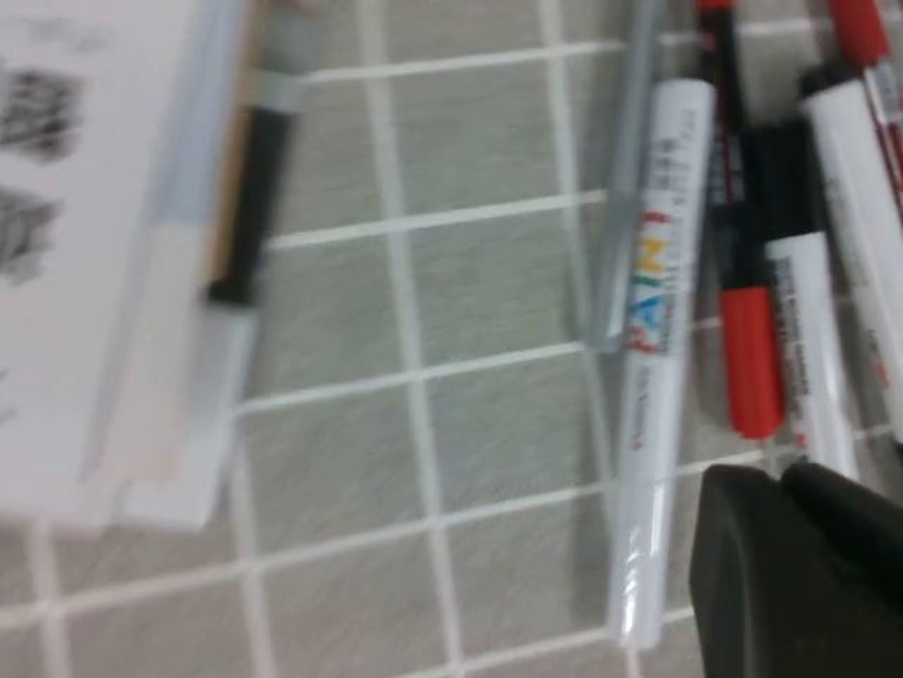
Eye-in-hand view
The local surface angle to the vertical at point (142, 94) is 87°.
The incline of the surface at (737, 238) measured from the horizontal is 12°.
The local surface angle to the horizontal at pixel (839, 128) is 19°.
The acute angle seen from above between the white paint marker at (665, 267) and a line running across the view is 84°.
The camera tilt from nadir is 10°.
